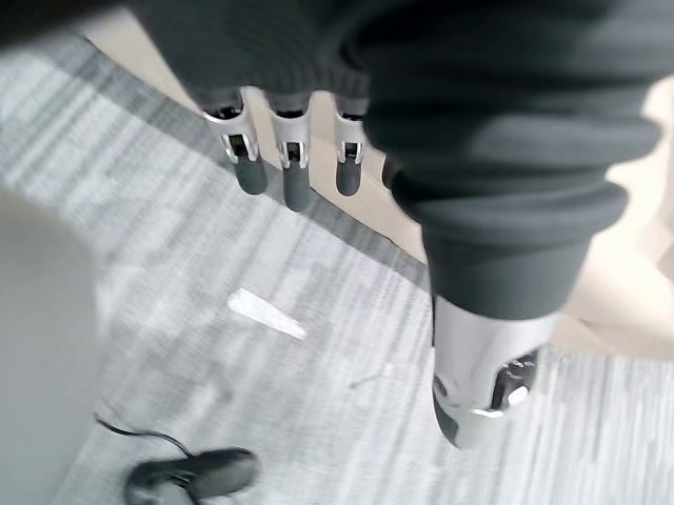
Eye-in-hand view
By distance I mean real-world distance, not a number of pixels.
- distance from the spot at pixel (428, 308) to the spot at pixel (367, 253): 9 in
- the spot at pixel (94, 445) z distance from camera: 17 in
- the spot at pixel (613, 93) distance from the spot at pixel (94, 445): 25 in
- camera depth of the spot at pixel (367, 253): 28 in
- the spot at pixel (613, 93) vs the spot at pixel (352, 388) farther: the spot at pixel (352, 388)
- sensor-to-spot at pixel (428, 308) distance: 31 in
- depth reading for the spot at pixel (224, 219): 23 in
